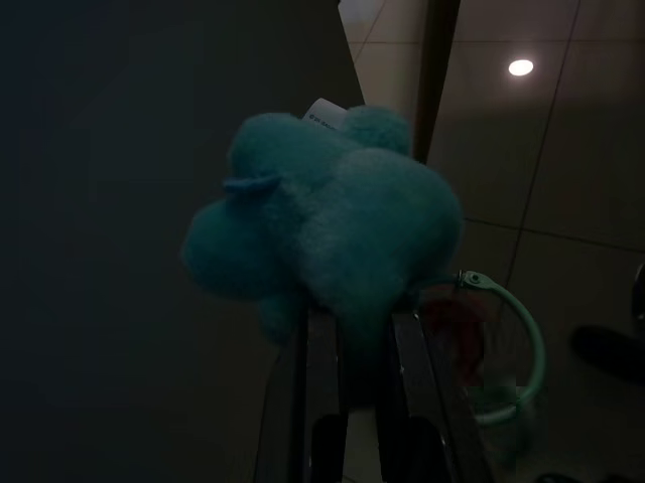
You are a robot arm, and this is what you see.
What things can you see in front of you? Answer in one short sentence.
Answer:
I can see a fluffy teal plush with a white tag, a light green ring, my dark gripper fingers, a dark flat surface and a tiled floor.
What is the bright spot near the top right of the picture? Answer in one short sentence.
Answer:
It is the reflection of a light on the shiny floor tiles.
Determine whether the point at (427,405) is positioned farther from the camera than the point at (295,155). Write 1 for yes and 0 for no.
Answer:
0
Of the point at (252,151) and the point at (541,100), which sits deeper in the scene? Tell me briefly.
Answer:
The point at (541,100) is farther.
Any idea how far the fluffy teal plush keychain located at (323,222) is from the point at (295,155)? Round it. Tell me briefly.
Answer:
Around 3 cm.
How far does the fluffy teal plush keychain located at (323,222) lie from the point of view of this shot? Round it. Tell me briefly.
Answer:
Roughly 9 cm.
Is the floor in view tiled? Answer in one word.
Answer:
Yes
